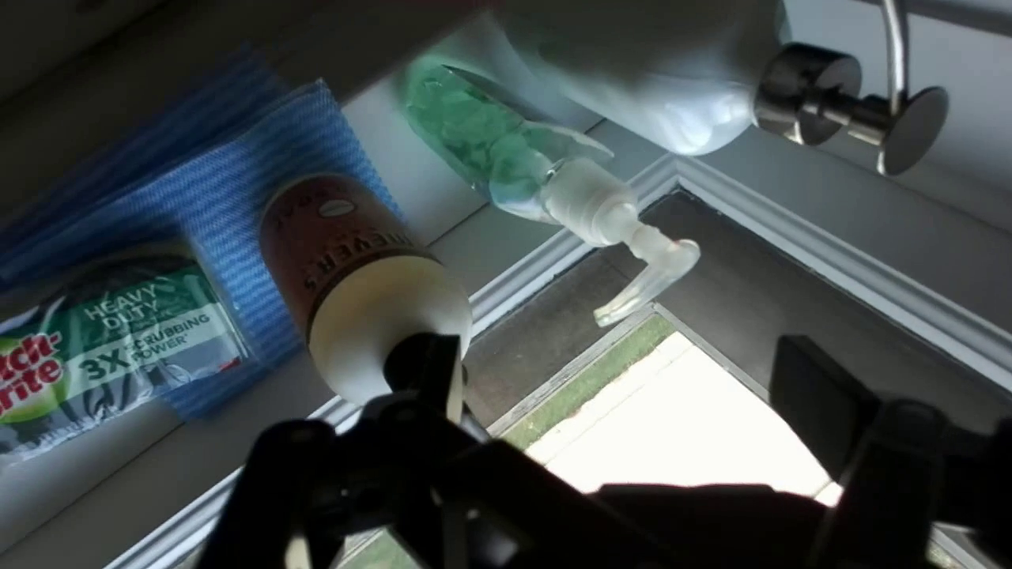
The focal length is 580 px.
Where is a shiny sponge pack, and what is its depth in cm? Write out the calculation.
Pixel: (135, 341)
Edges: (69, 269), (128, 410)
Span in the image = √((128 - 69)² + (410 - 269)²) = 153 px
Real span ≈ 7.4 cm
Distance from the camera = focal length × real span / span in the image = 580 × 7.4 / 153 = 28.1 cm
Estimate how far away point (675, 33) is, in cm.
21.4
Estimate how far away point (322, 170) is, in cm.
29.7
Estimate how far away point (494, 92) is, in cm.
27.1
